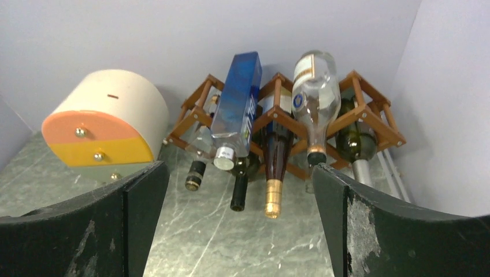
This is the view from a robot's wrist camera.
[request] How far the fingers are from the wine rack at [368, 111]?
[reply] around 36 cm
[request] How much farther forward along the approach axis is the dark bottle at [356, 141] than the fingertips?
[reply] around 21 cm
[request] In which direction and by how much should the end effector translate sideways to align with the dark bottle at [356, 141]?
[reply] right by 20 cm
